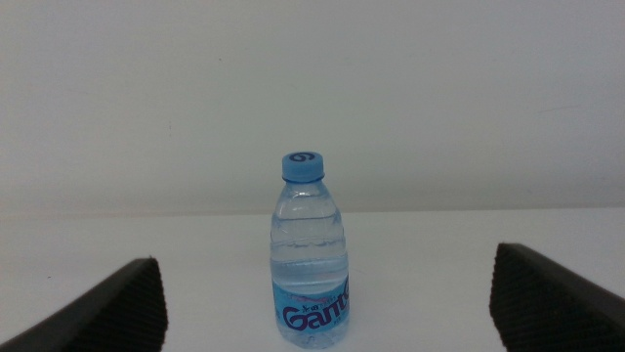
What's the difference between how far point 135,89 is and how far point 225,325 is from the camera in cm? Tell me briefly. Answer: About 19.8 cm further away.
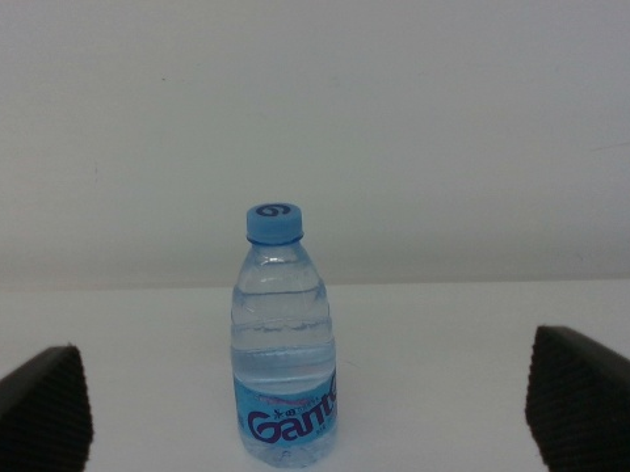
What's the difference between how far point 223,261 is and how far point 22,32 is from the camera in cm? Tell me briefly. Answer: About 11.1 cm further away.
